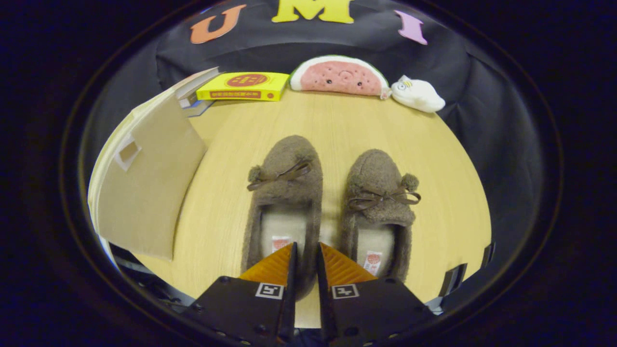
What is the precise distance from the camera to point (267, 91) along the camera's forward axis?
0.344 metres

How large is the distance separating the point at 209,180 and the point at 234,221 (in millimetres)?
98

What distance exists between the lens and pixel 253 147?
0.879ft

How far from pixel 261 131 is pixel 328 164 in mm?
164

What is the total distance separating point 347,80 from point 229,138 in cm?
36.7

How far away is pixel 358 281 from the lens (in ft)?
0.242

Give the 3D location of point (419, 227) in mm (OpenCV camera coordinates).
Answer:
(169, 93, 191)

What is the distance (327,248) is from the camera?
0.127 metres

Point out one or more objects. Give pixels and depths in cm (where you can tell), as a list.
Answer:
- watermelon plush (340,77): 35.4 cm
- desk (328,121): 33.0 cm
- yellow book (243,86): 32.8 cm
- beige cardboard storage box (149,193)
- white plush (416,95): 35.2 cm

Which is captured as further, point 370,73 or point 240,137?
point 370,73

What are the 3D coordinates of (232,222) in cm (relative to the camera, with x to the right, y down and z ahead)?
(-11.0, 7.3, 18.3)

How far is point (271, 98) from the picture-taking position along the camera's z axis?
0.363 metres

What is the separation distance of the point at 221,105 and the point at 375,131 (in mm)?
454

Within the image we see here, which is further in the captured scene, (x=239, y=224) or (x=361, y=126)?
(x=361, y=126)

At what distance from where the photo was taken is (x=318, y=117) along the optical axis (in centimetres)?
33.5

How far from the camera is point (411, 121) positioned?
1.253ft

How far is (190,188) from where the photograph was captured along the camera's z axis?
8.15 inches

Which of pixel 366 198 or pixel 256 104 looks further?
pixel 256 104
